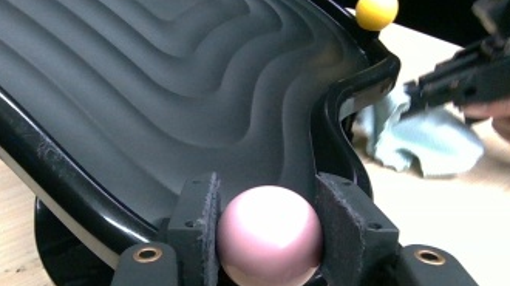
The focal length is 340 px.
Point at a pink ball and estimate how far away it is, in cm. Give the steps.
Position in the image: (266, 238)
Endpoints: (218, 242), (320, 242)
Size in pixels = 320 - 218 = 102 px
Actual size ≈ 2.8 cm
Depth = focal length · actual size / size in pixels = 340 · 2.8 / 102 = 9.3 cm
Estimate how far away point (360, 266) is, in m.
0.074
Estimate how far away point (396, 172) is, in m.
0.320
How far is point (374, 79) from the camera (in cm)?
24.3
